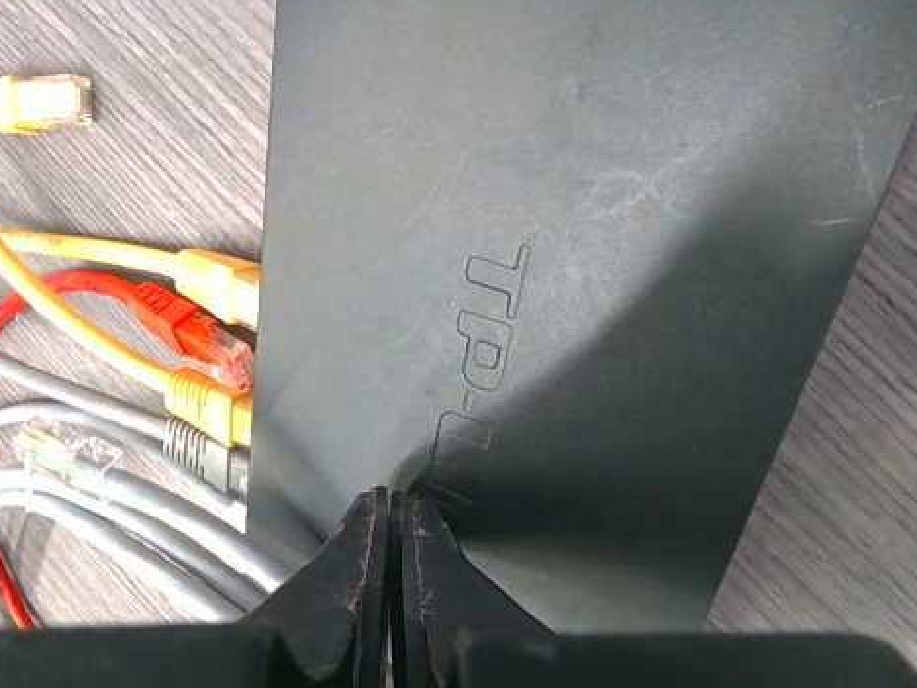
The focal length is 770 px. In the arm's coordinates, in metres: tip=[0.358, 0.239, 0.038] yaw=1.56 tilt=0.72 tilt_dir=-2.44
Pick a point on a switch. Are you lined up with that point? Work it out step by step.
Switch: pixel (606, 245)
Spot straight below the gripper: (403, 508)
Gap right in the picture: about 0.036 m
Gap up in the picture: about 0.054 m
Picture right, in the arm's axes = (cos(yaw), sin(yaw)) = (cos(1.56), sin(1.56)) = (0.011, 1.000)
Picture up, in the arm's axes = (-sin(yaw), cos(yaw)) = (-1.000, 0.011)
Move = gap right * picture right + gap up * picture up = 0.036 * (0.011, 1.000) + 0.054 * (-1.000, 0.011) = (-0.054, 0.037) m
Goal = tip + move = (0.358, 0.239) + (-0.054, 0.037) = (0.304, 0.276) m
Distance to move = sqrt((-0.054)^2 + 0.037^2) = 0.065 m
Lined up (within 0.02 m)? 0.065 >= 0.02, so no
